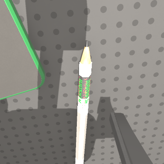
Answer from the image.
Input: Tell me whether the pencil is left or right of the end effector.
Output: right
Input: Ignoring left-right and up-down, how far ahead of the fingers along the approach axis is the pencil in millimetres? Digits only.
Output: 19
